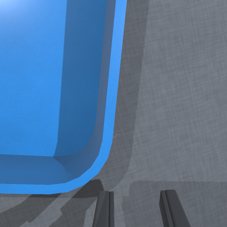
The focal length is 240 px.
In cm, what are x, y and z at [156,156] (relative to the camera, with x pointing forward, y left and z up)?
(16.3, -2.9, -2.9)

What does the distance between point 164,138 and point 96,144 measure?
0.183 ft

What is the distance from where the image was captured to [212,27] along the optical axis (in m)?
0.154

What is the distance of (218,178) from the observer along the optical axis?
17.4cm

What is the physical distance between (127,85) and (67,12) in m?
0.055

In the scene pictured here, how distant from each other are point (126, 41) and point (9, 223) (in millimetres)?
137

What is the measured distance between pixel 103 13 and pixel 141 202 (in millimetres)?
125

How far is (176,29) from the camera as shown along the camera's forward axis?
15.1 cm

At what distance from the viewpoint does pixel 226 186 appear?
0.577ft

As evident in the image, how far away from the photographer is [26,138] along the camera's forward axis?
145 millimetres

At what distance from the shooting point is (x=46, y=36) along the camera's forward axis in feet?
0.450

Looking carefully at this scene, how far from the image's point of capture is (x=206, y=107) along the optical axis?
16.3 cm

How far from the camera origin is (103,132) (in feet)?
0.367

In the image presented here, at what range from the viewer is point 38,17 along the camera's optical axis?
0.135 m

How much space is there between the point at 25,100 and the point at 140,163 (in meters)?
0.083

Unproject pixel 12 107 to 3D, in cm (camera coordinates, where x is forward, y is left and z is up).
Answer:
(14.1, 5.9, 0.4)

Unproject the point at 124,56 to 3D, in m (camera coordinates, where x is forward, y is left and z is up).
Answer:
(0.149, -0.007, 0.035)

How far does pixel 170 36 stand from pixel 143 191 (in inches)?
4.09
